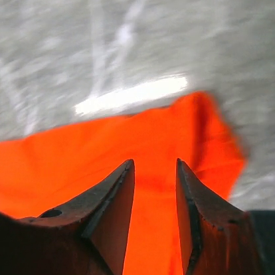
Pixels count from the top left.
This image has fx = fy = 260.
### What is the depth value of the orange cloth at 79,156? Round it.
10 in

### What is the true 3D distance from the point at 227,88 to the orange cloth at 79,156? Round it.
6 in

### what depth is the point at 219,42 at
Round it.
8 in

### How much distance separates the camera from the point at 227,88? Round it.
8 in

